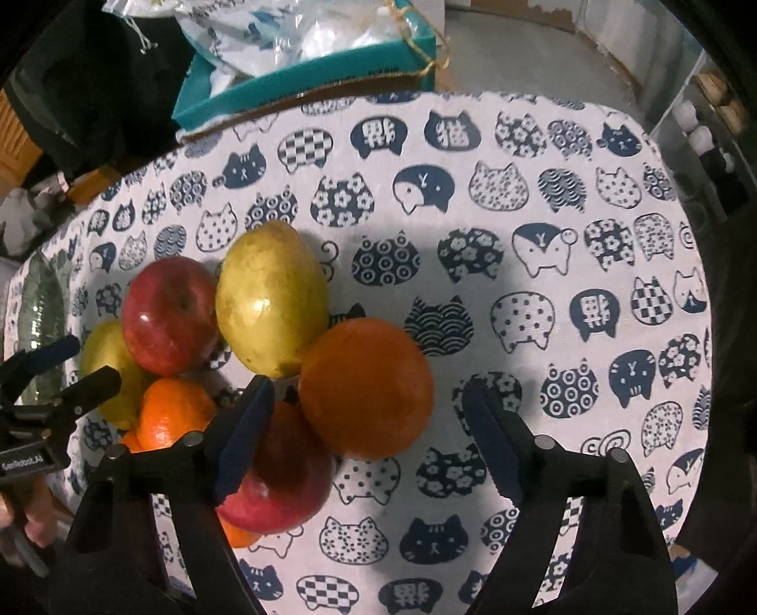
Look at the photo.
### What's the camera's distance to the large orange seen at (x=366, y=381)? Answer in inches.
4.4

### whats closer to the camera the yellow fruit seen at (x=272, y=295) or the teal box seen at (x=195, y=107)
yellow fruit

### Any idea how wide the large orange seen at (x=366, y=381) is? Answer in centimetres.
5.7

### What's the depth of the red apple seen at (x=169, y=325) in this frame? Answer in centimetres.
13.1

